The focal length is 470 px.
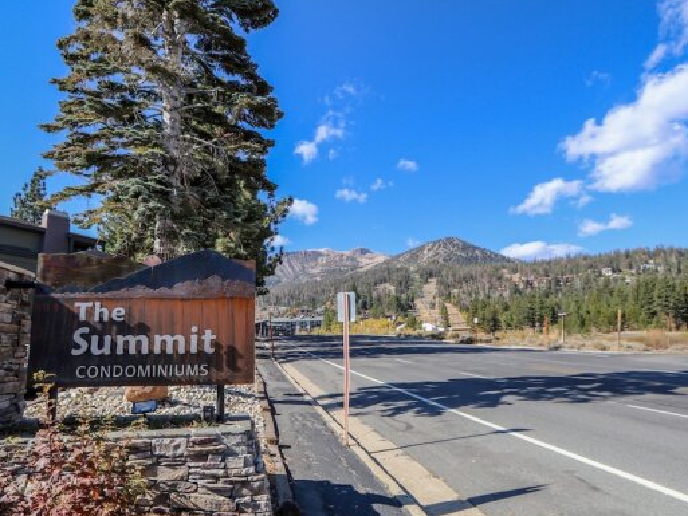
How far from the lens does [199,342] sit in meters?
4.87

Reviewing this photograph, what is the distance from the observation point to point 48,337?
4687 mm

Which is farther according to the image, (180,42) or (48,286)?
(180,42)

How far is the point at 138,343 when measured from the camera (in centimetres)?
478

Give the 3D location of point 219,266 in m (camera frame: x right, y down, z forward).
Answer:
(-1.35, 0.09, 5.04)

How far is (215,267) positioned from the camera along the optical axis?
5048 millimetres

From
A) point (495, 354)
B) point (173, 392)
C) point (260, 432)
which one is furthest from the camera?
point (495, 354)

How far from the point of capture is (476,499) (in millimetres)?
5485

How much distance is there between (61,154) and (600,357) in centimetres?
2763

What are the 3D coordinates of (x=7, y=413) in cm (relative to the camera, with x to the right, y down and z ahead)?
(-347, 160, 471)

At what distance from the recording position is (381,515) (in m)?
4.95

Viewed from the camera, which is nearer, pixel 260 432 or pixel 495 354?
pixel 260 432

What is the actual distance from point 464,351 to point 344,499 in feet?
92.4

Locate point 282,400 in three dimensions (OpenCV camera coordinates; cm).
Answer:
(-154, 352, 1164)

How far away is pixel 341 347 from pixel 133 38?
29253mm

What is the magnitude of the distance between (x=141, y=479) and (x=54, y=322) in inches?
78.3

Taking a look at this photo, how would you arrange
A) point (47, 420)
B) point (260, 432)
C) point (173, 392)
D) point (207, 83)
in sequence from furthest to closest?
point (207, 83)
point (173, 392)
point (260, 432)
point (47, 420)

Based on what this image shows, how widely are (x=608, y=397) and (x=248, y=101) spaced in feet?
37.4

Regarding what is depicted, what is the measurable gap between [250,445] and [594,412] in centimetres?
862

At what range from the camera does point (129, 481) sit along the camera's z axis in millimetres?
3618

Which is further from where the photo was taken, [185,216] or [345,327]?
[185,216]

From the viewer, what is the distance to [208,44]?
1257 centimetres

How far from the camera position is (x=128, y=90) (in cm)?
1159
